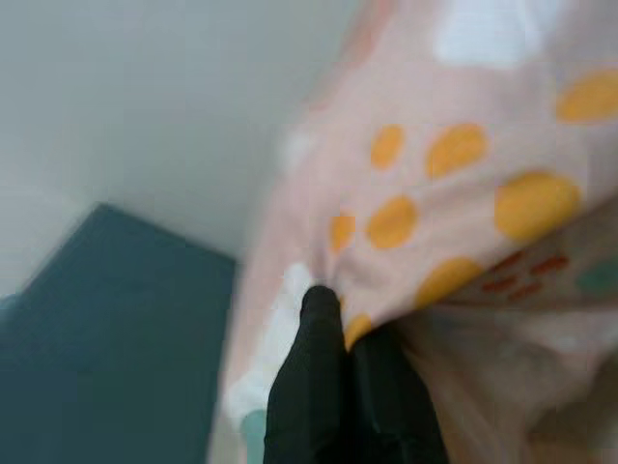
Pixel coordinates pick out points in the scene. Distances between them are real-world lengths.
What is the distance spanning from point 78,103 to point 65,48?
4.57 inches

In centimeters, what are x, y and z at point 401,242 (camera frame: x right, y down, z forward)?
(1.8, 0.2, 7.8)

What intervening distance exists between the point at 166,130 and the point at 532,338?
964 mm

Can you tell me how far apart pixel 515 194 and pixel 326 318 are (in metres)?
0.04

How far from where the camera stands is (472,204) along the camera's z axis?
0.225ft

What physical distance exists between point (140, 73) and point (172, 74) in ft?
0.24

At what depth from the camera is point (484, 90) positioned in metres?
0.07

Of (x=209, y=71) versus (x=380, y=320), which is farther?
(x=209, y=71)

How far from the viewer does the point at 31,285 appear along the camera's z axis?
0.86 meters

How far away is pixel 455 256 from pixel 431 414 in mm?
26

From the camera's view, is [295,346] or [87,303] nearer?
[295,346]

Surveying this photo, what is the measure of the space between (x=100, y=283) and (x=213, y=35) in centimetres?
61.5

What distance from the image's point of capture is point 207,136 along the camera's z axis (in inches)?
36.77

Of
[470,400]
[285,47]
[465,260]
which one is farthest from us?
[285,47]

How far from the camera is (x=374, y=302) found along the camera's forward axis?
7.7 cm

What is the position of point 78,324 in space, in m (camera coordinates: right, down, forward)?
(-0.508, 0.196, 0.848)

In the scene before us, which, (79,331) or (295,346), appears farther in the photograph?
(79,331)

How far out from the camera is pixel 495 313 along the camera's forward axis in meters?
0.09

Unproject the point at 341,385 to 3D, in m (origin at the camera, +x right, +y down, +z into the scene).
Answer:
(0.005, 0.025, 0.065)

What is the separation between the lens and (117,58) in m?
0.84

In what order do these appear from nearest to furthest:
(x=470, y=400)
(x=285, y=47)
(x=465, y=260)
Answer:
(x=465, y=260)
(x=470, y=400)
(x=285, y=47)

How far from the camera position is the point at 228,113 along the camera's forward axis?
2.935 ft

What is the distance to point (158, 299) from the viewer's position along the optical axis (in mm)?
964
